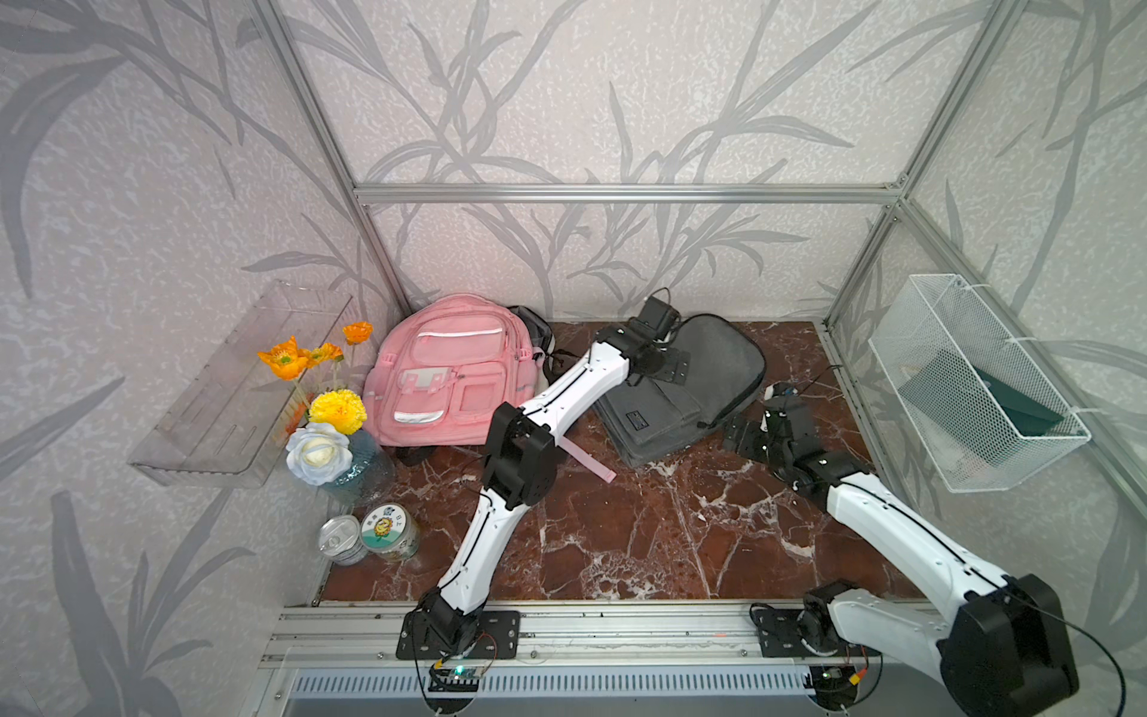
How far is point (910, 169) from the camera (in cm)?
91.9
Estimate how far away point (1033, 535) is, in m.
0.70
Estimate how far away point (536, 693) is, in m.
0.71
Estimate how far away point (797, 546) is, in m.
0.85
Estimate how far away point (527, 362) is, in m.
1.07
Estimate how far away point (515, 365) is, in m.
1.04
